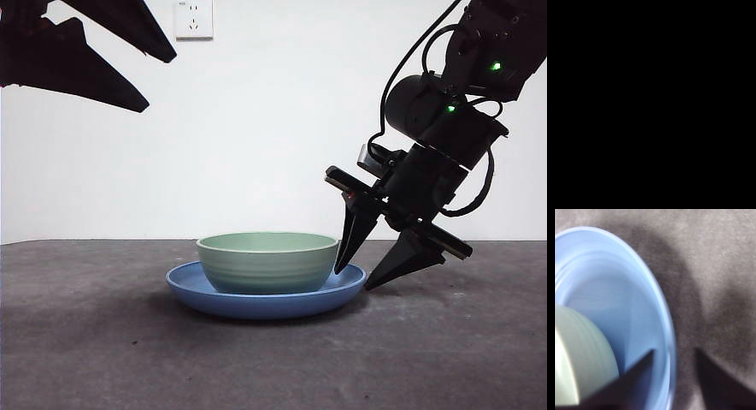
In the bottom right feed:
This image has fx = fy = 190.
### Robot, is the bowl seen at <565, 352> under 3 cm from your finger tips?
No.

